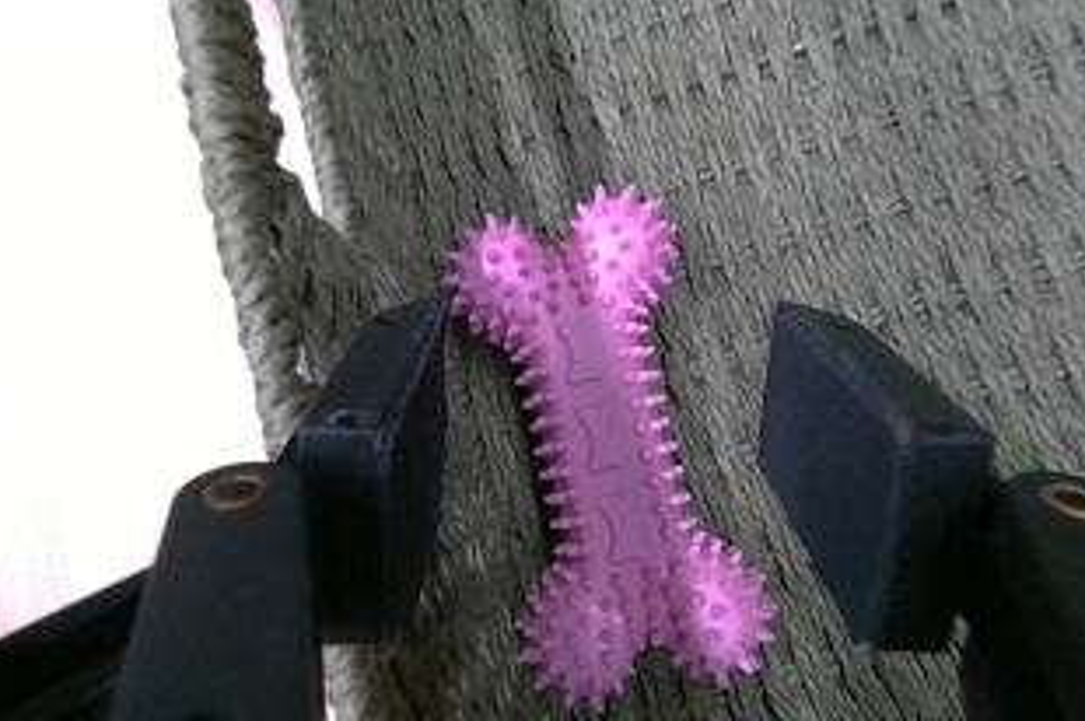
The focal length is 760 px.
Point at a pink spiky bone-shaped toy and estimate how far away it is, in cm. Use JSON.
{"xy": [649, 586], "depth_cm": 17.2}
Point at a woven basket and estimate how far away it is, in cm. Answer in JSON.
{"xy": [922, 82], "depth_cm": 20.8}
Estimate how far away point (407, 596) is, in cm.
7.9
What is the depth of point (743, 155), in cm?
21.1
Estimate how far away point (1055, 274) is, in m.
0.20
